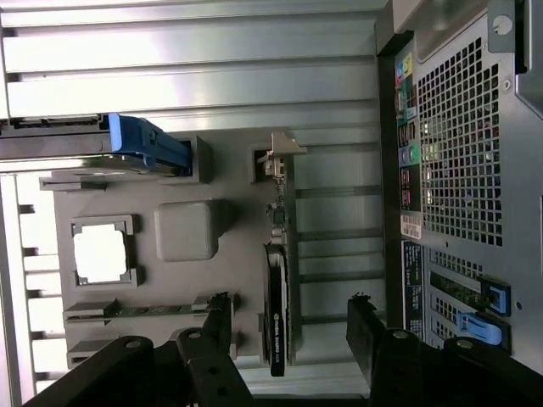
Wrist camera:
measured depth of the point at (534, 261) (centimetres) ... 14.8
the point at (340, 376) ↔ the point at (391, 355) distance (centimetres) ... 25.8
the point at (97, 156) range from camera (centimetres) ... 15.2
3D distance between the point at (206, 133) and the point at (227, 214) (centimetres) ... 7.6
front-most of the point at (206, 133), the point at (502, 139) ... point at (502, 139)
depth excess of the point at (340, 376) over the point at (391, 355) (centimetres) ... 22.5
